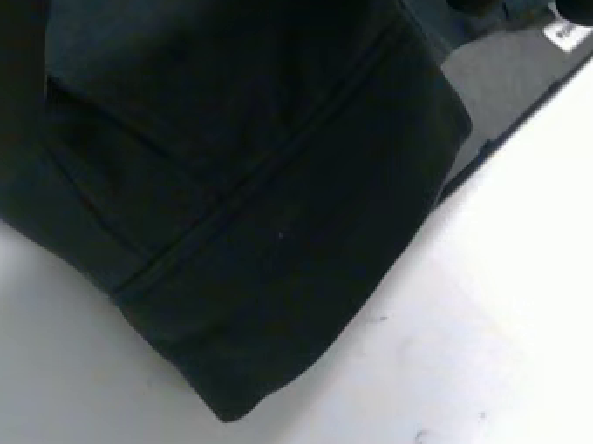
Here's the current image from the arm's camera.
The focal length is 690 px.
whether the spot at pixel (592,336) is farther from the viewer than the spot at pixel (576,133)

No

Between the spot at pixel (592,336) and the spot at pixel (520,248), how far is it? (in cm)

Roughly 3.8 cm

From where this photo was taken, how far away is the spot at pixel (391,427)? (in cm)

Roughly 18.7 cm

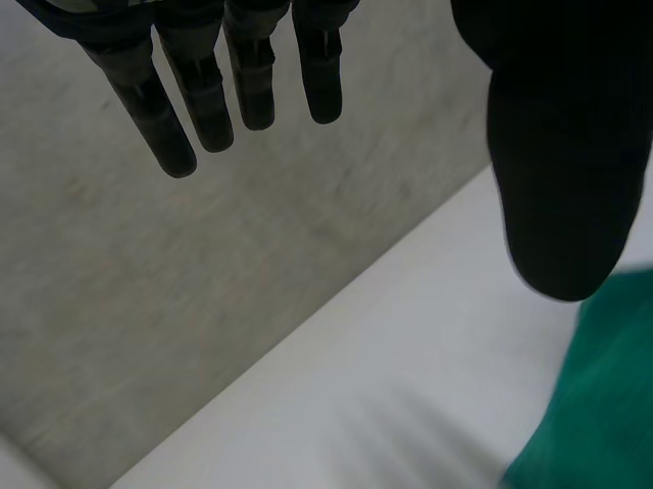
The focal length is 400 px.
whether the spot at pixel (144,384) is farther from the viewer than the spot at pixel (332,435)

Yes

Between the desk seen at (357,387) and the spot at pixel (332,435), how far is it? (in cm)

Roughly 6.0 cm

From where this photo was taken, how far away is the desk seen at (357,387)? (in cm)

Roughly 42.3 cm

